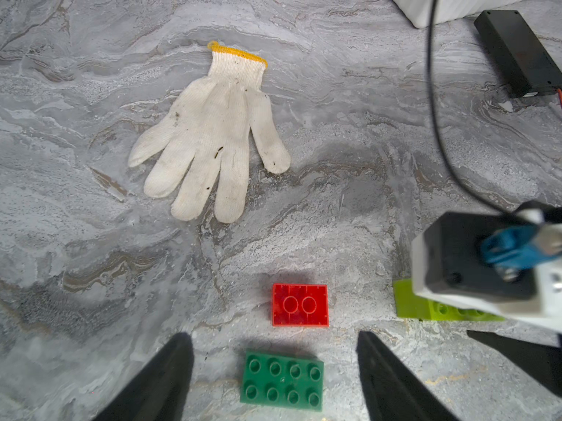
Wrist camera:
Position of the white glove w.r.t. the fingertips, camera axes x forward, y right, z down, in meters. [0.175, -0.081, -0.128]
